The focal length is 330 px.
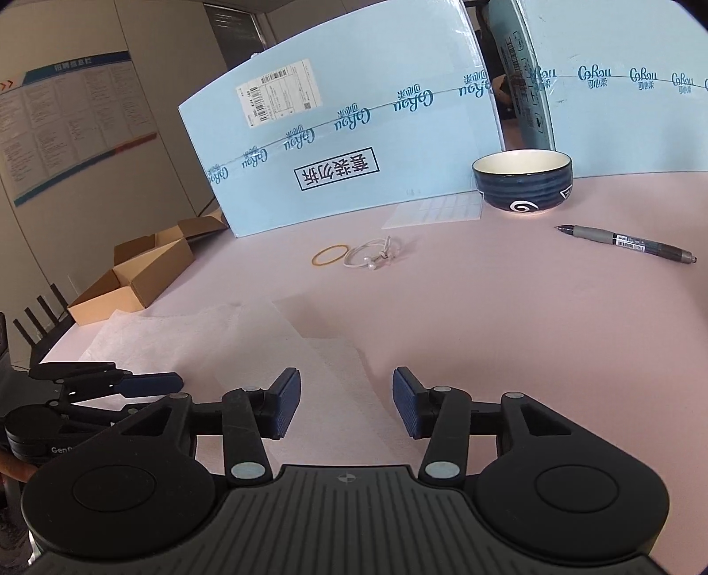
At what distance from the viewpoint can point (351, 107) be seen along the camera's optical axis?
0.392 metres

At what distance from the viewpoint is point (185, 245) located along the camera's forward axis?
0.561m

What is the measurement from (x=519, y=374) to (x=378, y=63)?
0.387m

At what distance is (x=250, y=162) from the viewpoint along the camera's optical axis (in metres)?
0.490

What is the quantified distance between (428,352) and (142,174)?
2.228 m

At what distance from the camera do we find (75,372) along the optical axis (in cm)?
20.2

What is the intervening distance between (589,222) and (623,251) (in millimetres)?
63

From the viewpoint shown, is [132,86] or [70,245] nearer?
[70,245]

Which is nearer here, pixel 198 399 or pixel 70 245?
pixel 198 399

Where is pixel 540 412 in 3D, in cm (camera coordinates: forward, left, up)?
(7.3, -5.3, -3.1)

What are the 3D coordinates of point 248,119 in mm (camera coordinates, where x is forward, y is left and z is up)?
(443, 147, 272)

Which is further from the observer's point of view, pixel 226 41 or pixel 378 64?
pixel 226 41

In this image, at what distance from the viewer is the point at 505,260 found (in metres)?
0.249

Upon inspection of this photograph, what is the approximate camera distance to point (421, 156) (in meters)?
0.402

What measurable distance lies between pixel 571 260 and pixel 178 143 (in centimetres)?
255.0

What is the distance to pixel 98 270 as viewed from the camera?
144.9cm

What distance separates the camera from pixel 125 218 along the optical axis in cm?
164.0

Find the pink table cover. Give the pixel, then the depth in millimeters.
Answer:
[509, 310], 201 millimeters
